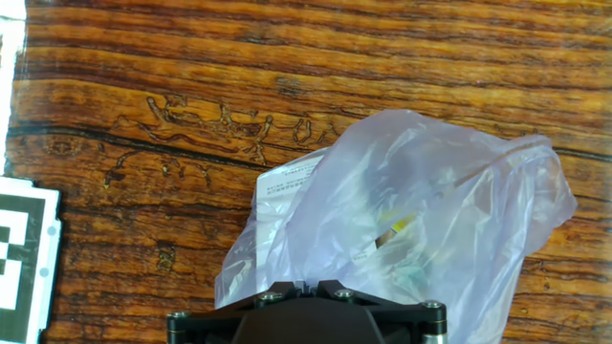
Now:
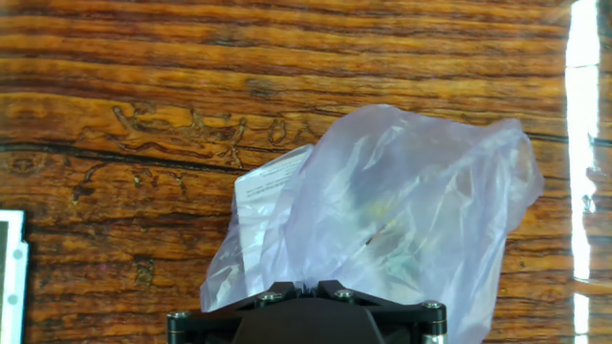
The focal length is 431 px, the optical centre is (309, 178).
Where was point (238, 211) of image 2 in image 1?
[257, 207]
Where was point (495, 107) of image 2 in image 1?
[531, 119]
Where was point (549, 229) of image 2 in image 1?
[579, 252]
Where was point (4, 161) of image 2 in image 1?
[45, 142]
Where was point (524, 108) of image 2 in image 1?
[562, 122]
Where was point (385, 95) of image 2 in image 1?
[415, 100]
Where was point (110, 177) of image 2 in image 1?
[140, 164]
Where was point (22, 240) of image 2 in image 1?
[56, 218]
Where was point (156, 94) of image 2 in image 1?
[188, 87]
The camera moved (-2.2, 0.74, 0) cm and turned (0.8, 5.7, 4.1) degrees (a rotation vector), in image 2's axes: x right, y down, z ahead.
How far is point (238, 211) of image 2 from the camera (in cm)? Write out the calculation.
Match in image 1: (257, 207)
Lens distortion: small
With the camera's turn undone = (257, 207) rotated by (-0.8, -5.7, -4.1) degrees = (215, 219)
Shift in x = 215 - 238 = -23 px
Pixels from centre = 215 - 309 = -94 px
Depth = (focal length * move right - pixels from centre * move ahead) / shift = (431 * (-2.2) - (-94) * 0) / (-23) = (-948.2 - 0) / (-23) = -948.2 / (-23) = 41.2 cm
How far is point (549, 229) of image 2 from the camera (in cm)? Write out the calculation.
Match in image 1: (579, 252)
Lens distortion: small
With the camera's turn undone = (579, 252) rotated by (-0.8, -5.7, -4.1) degrees = (528, 237)
Shift in x = 528 - 549 = -21 px
Pixels from centre = 528 - 309 = 219 px
Depth = (focal length * move right - pixels from centre * move ahead) / shift = (431 * (-2.2) - 219 * 0) / (-21) = (-948.2 - 0) / (-21) = -948.2 / (-21) = 45.2 cm
